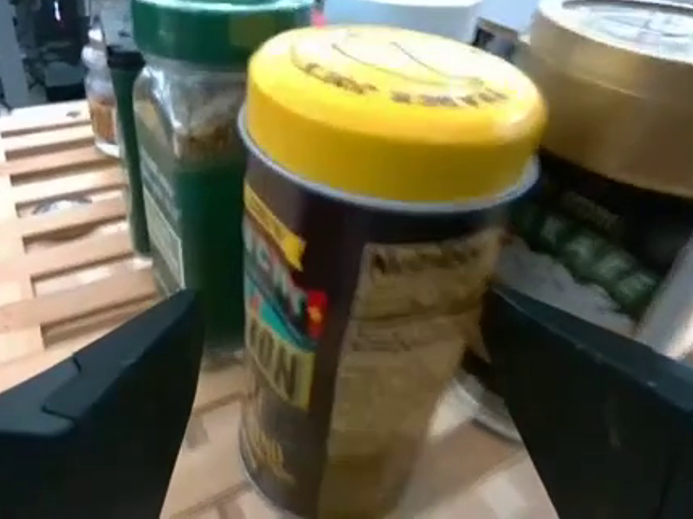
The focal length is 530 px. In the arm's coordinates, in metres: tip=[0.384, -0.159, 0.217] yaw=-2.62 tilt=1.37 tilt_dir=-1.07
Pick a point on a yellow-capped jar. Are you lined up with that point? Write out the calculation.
Yellow-capped jar: at (382, 263)
Going straight down, the gripper lands at: (348, 318)
Error right in the image ~ 0.000 m
Error up in the image ~ -0.017 m (measured parallel to the ground, though from here the point appears above the landing spot)
Image right, in the arm's axes = (cos(yaw), sin(yaw)) = (cos(-2.62), sin(-2.62)) = (-0.867, -0.498)
Image up, in the arm's axes = (-sin(yaw), cos(yaw)) = (0.498, -0.867)
Move = error right * image right + error up * image up = 0.000 * (-0.867, -0.498) + (-0.017) * (0.498, -0.867) = (-0.008, 0.015) m
Goal = tip + move = (0.384, -0.159) + (-0.008, 0.015) = (0.376, -0.144) m
Distance to move = sqrt((-0.008)**2 + 0.015**2) = 0.017 m
Lined up (within 0.02 m)? 0.017 < 0.02, so yes
